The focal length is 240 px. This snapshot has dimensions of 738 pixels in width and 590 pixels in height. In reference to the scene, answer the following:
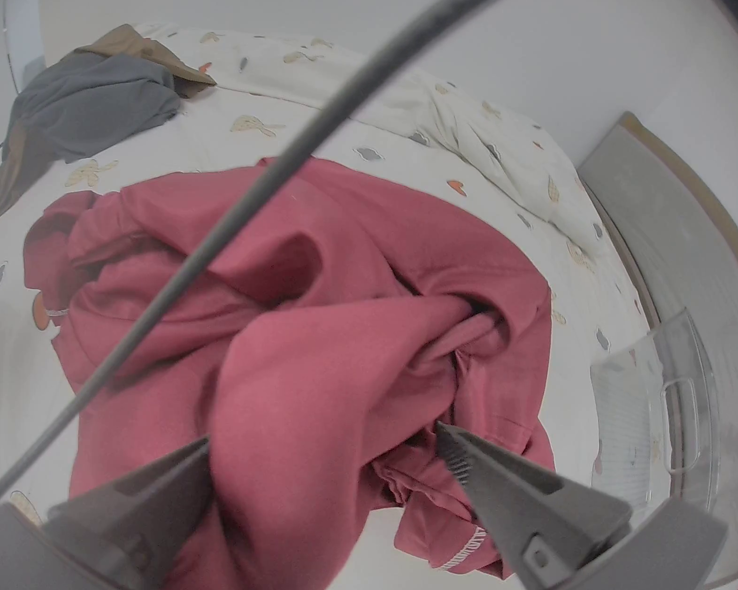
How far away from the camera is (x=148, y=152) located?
8.73 inches

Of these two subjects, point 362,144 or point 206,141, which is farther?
point 362,144

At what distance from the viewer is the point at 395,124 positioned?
0.406 meters

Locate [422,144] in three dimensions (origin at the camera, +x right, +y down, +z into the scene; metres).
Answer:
(0.105, -0.282, 0.420)

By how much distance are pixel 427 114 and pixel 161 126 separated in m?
0.456

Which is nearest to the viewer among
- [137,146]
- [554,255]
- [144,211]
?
[144,211]

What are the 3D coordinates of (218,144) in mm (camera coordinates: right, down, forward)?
(-195, -207, 260)

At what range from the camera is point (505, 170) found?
395mm

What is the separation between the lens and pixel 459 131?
39.2cm

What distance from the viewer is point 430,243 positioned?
0.125 m

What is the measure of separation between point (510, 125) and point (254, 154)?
812mm

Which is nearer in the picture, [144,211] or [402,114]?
[144,211]

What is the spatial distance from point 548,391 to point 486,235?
0.201m

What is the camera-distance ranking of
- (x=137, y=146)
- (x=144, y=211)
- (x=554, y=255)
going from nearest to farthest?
(x=144, y=211) < (x=137, y=146) < (x=554, y=255)

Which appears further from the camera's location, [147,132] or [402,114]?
[402,114]

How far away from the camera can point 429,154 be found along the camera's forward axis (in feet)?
1.322

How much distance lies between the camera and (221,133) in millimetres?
277

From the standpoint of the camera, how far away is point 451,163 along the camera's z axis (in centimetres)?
40.7

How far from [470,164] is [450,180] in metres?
0.108

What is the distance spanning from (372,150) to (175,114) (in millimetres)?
348

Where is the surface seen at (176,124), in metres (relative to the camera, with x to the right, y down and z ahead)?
(-0.295, -0.283, 0.269)

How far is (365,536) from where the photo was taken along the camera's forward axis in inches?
4.33

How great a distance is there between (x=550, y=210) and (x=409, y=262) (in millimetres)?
445
